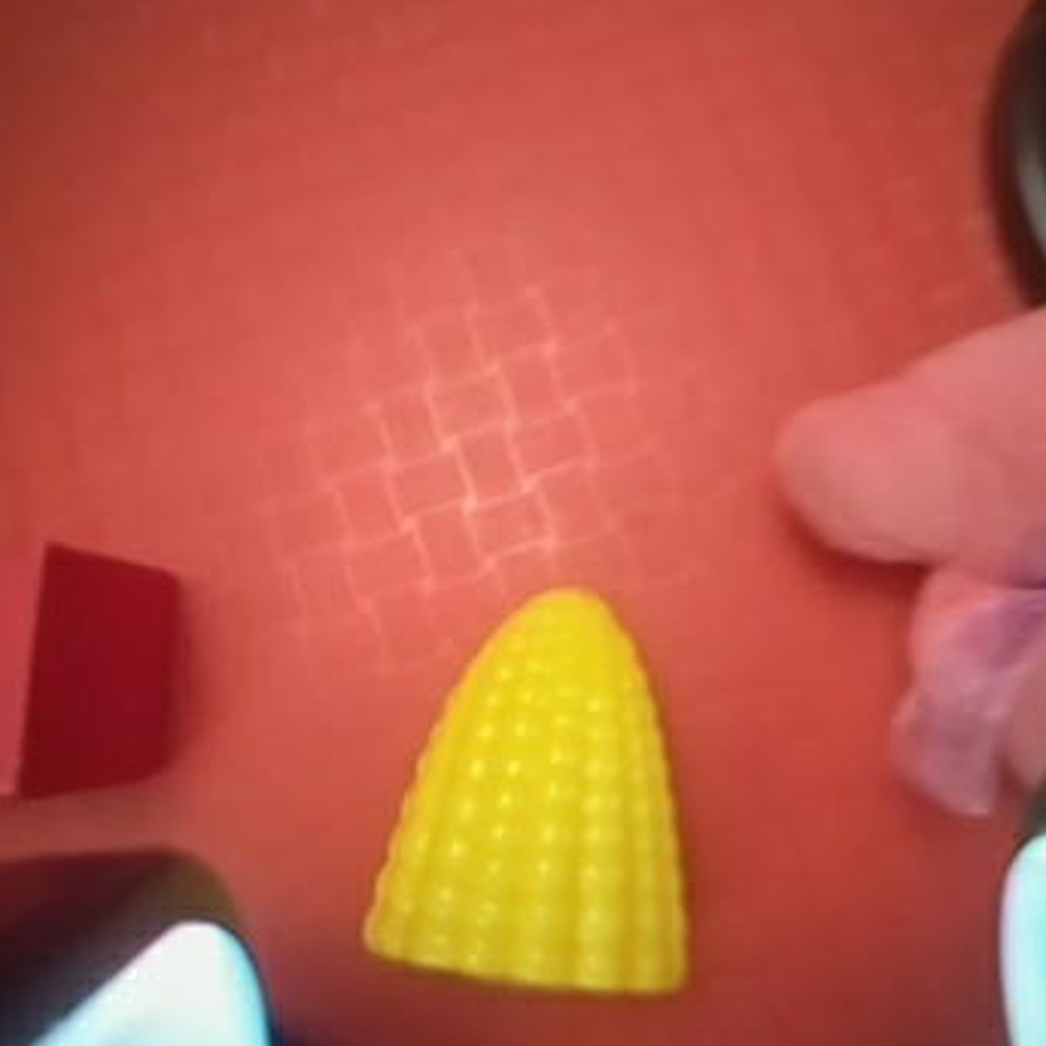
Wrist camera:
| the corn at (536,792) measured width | 2.9 centimetres. |
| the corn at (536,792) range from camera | 10.4 centimetres. |
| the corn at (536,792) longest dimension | 4.2 centimetres. |
